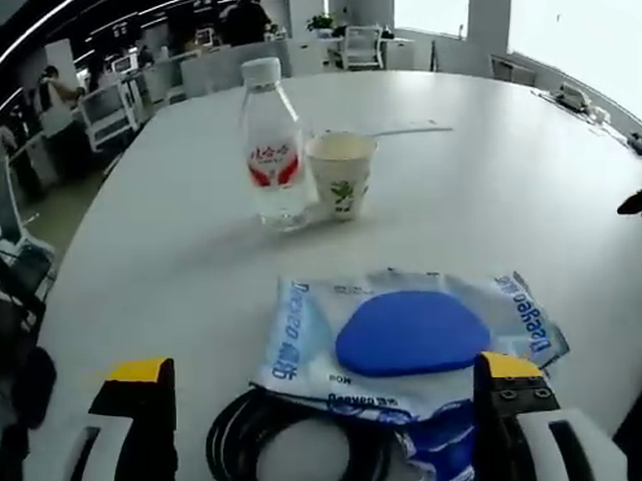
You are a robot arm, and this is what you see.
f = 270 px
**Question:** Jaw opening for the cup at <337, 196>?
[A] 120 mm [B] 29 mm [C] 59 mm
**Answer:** C

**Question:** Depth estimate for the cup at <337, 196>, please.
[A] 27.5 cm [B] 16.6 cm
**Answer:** A

